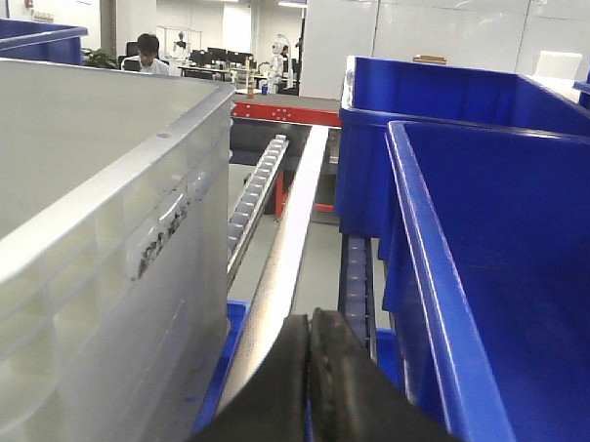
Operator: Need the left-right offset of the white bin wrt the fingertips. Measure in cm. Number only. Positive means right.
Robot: -7.7
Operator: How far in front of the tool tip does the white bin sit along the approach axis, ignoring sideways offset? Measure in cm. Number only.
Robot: 5.1
